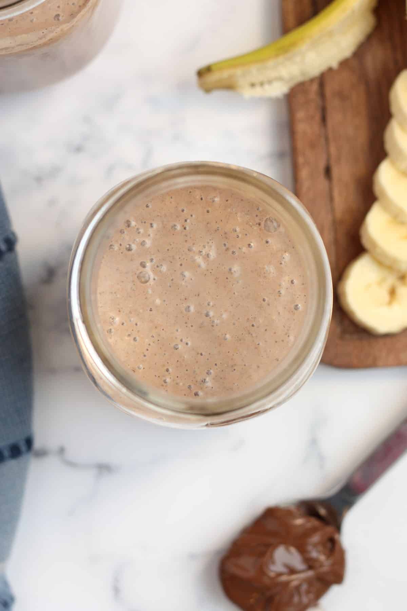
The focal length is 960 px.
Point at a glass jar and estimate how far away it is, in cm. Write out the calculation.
Location: (124, 378)
Endpoints: (80, 358), (318, 237)
Span in pixels = sqrt((318 - 80)^2 + (358 - 237)^2) = 267 px
True span ≈ 8.5 cm
Distance = focal length * true span / span in pixels = 960 * 8.5 / 267 = 30.6 cm
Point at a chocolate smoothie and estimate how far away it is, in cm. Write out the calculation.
Location: (200, 291)
Endpoints: (135, 203), (265, 379)
Span in pixels = sqrt((265 - 135)^2 + (379 - 203)^2) = 219 px
True span ≈ 7.1 cm
Distance = focal length * true span / span in pixels = 960 * 7.1 / 219 = 31.1 cm
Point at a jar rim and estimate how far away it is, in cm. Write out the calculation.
Location: (127, 387)
Endpoints: (94, 207), (293, 392)
Span in pixels = sqrt((293 - 94)^2 + (392 - 207)^2) = 272 px
True span ≈ 8.6 cm
Distance = focal length * true span / span in pixels = 960 * 8.6 / 272 = 30.4 cm
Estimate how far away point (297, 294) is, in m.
0.311
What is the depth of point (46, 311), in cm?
37.4
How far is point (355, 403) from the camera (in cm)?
38.1
